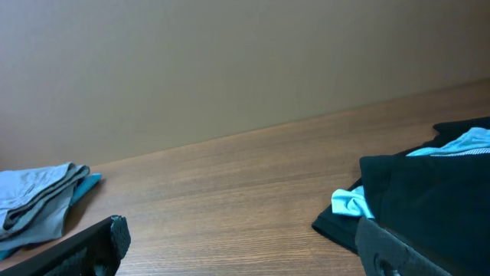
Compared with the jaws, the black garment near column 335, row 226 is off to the right.
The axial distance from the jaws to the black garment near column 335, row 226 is 15 centimetres.
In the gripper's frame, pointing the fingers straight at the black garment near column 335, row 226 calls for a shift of 11 centimetres right and 15 centimetres down.
